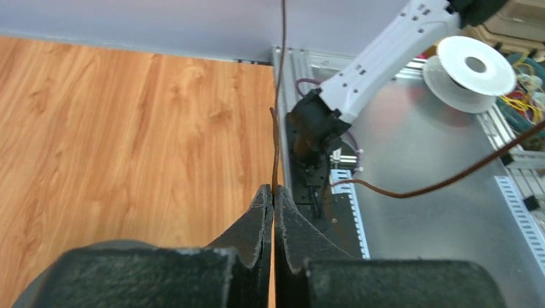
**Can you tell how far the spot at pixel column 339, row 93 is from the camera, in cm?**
The estimated depth of the spot at pixel column 339, row 93 from the camera is 44.6 cm.

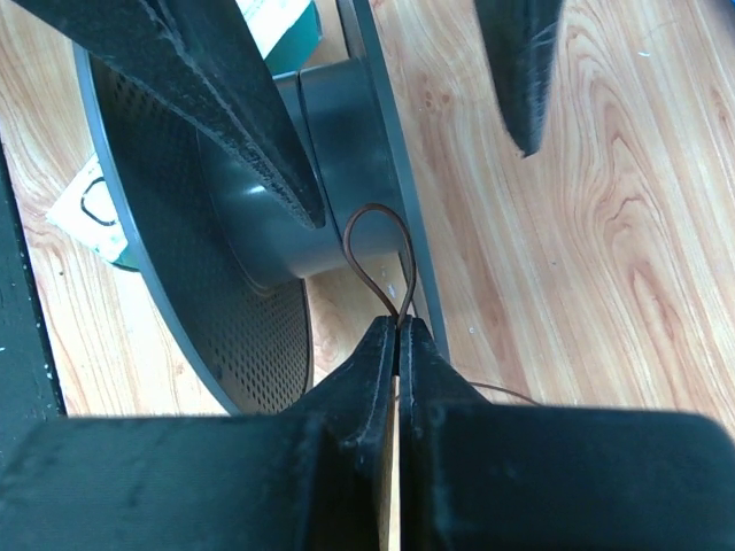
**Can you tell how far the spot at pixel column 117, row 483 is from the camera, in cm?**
The estimated depth of the spot at pixel column 117, row 483 from the camera is 3.3 cm.

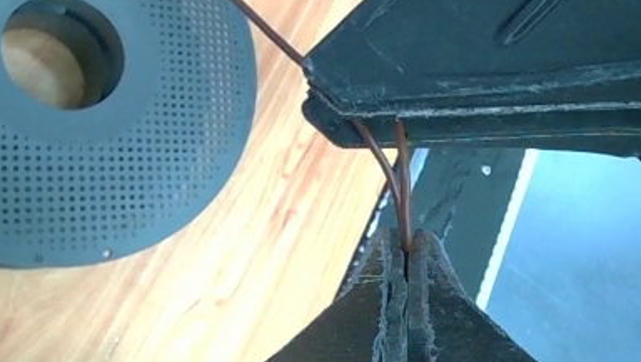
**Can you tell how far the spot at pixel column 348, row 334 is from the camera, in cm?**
The estimated depth of the spot at pixel column 348, row 334 from the camera is 9.1 cm.

